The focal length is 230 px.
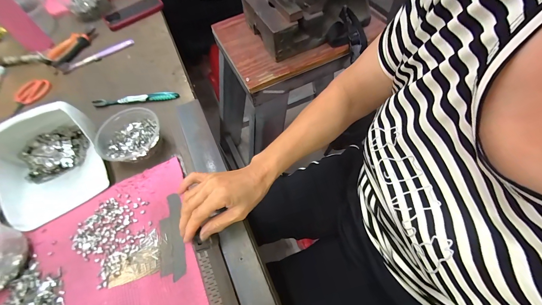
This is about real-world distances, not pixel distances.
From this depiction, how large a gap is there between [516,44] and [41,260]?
22.70 inches

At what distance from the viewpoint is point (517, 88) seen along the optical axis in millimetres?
154

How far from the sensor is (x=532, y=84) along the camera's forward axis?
0.148 metres

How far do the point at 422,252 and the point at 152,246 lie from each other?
0.339m

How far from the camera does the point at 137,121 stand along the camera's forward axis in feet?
1.408

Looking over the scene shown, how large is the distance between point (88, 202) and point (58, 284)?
0.118 m

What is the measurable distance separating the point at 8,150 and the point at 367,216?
62.7 centimetres

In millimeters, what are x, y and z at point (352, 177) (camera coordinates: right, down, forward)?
(163, 50, 461)

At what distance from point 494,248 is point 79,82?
2.565 ft

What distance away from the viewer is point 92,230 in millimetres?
350

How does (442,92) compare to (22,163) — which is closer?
(442,92)

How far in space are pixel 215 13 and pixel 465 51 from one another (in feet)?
4.208

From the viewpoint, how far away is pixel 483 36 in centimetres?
17.2

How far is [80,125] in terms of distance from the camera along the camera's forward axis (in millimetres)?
399

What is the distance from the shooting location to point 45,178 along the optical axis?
408 millimetres

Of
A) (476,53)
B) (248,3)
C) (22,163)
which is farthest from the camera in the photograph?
(248,3)

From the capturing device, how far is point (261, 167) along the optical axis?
1.105 feet

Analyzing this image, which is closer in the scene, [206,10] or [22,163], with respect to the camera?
[22,163]

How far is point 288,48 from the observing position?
556 millimetres

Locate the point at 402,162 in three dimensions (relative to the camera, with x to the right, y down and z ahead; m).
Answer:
(0.142, 0.011, 0.251)

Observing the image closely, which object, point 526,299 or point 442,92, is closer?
point 526,299

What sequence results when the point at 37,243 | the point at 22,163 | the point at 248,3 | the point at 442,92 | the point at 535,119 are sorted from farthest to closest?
the point at 248,3, the point at 22,163, the point at 37,243, the point at 442,92, the point at 535,119

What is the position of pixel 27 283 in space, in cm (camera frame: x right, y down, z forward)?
(-33.3, 17.9, 31.6)
